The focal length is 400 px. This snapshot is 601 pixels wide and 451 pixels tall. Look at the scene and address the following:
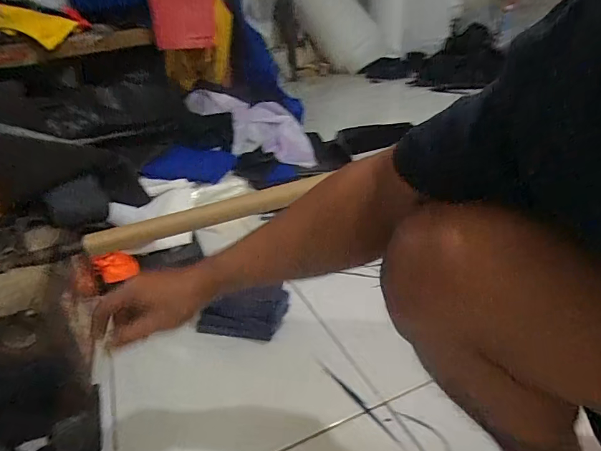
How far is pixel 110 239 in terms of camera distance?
2.207ft

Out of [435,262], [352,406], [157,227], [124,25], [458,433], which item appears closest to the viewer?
[435,262]

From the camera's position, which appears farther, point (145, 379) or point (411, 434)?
point (145, 379)

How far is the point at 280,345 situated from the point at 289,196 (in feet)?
0.910

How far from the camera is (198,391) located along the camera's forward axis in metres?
0.659

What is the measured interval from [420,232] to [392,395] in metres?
0.451

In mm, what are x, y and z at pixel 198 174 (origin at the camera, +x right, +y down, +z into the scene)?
(-368, -182, 1418)

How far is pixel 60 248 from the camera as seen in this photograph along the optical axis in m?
0.643

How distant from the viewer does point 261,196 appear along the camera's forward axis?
0.745 metres

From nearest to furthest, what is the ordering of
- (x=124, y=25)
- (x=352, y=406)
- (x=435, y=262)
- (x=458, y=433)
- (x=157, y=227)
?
(x=435, y=262), (x=458, y=433), (x=352, y=406), (x=157, y=227), (x=124, y=25)

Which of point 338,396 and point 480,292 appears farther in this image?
point 338,396

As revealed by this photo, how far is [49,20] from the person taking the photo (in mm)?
1274

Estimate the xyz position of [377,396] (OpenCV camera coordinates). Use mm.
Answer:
(119, 268, 633)

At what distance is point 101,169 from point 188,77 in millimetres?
869

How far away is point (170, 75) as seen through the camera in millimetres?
1612

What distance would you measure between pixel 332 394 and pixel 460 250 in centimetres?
45.8

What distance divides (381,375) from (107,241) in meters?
0.513

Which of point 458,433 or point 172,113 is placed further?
point 172,113

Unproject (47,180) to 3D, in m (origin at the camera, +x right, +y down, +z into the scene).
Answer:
(-0.511, -0.091, 0.778)

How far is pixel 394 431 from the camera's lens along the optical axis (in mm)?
586

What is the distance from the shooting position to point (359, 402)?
628 millimetres

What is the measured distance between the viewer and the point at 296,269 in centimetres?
40.6

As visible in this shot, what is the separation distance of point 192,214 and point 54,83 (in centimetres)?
102.4
